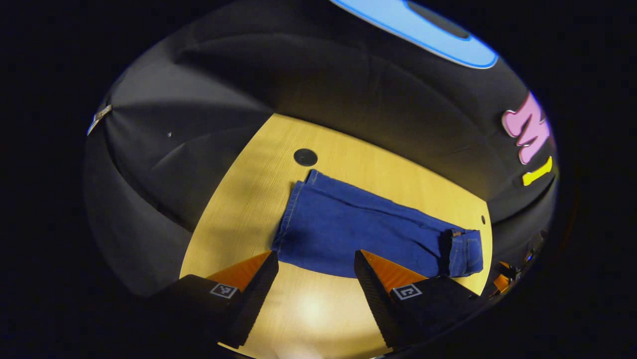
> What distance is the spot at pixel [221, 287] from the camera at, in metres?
Around 0.062 metres.
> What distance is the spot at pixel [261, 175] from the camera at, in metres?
Around 0.309 metres.
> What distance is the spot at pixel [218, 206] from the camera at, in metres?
Around 0.247 metres.
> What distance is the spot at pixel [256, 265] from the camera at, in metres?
Around 0.109 metres.
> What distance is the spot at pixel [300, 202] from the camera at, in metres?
Around 0.293 metres.
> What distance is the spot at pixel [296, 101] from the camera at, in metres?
Around 0.337 metres.
